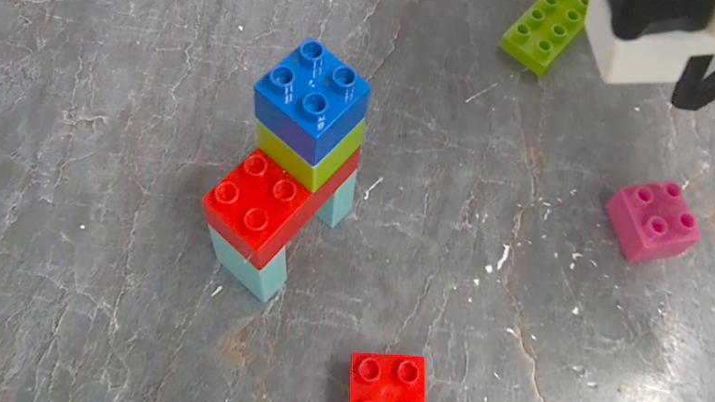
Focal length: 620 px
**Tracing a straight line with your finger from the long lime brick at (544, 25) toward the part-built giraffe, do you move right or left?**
left

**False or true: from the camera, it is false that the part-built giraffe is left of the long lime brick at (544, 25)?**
false

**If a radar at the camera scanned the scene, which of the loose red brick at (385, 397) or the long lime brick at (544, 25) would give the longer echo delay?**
the long lime brick

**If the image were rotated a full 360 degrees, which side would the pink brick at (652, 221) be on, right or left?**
right

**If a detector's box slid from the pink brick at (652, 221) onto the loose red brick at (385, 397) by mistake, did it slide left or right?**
left

